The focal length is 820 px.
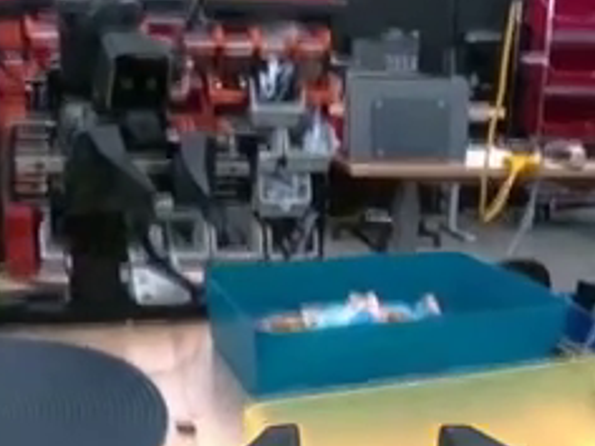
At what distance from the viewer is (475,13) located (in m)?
4.33

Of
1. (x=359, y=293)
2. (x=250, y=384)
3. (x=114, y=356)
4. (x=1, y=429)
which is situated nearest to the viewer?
(x=1, y=429)

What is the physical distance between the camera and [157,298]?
0.74 meters

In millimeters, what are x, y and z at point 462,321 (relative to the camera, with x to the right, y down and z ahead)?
(116, 70, 568)

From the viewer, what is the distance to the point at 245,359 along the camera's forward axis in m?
0.56

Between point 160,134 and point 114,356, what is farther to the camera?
point 114,356

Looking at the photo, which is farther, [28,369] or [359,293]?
[359,293]

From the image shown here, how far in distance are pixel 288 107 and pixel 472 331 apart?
182.9 centimetres

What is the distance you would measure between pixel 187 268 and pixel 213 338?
134 mm

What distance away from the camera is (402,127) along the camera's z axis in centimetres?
242.7

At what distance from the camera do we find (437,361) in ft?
1.86

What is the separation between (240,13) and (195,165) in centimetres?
190.1

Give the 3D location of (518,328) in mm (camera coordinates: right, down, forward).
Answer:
(160, 78, 587)

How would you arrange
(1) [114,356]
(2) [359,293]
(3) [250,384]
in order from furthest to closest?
(2) [359,293], (1) [114,356], (3) [250,384]

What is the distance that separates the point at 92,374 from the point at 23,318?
13.7 centimetres

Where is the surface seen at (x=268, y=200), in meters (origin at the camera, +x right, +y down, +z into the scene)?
(-0.086, -0.060, 2.413)

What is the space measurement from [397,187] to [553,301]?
2.06 metres

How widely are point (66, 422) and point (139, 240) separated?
0.29m

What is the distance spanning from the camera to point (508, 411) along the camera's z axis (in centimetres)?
47.1

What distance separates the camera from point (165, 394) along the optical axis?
22.93 inches

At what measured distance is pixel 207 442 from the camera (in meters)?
0.51

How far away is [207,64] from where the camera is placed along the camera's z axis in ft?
7.75
